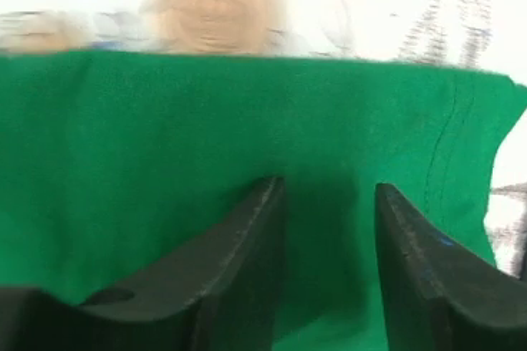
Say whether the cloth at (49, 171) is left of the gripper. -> yes
